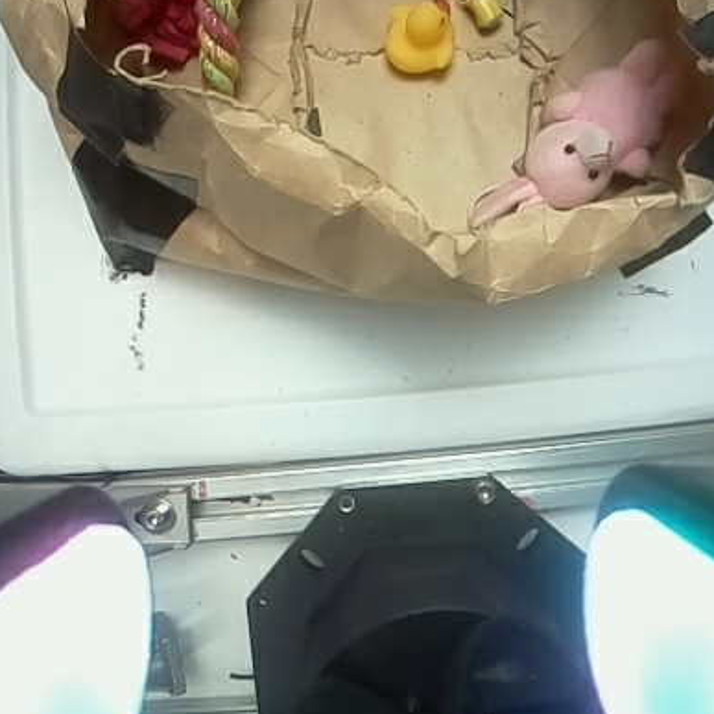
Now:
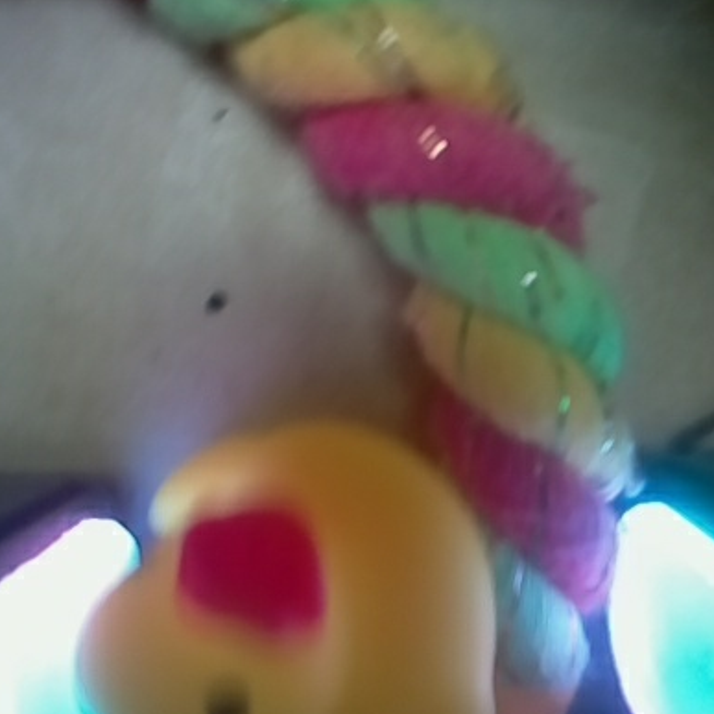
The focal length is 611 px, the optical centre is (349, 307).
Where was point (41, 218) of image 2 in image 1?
out of view
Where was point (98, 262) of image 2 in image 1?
out of view
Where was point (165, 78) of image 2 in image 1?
out of view
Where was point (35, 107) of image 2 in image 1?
out of view
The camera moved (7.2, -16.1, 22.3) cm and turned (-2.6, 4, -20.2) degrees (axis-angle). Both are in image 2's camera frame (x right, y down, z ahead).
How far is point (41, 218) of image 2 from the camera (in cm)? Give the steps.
Same point in image 1: out of view, so can't triangulate
Estimated depth ≈ 6.8 cm
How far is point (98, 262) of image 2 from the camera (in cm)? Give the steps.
Same point in image 1: out of view, so can't triangulate
Estimated depth ≈ 6.9 cm
